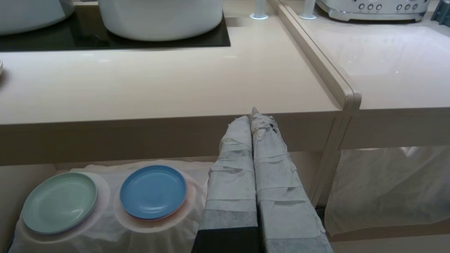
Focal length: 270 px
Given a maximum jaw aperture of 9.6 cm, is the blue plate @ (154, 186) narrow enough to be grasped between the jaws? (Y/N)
N
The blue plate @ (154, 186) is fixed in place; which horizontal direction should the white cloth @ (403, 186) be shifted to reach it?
left
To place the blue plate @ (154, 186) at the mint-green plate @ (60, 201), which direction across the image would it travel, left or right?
left
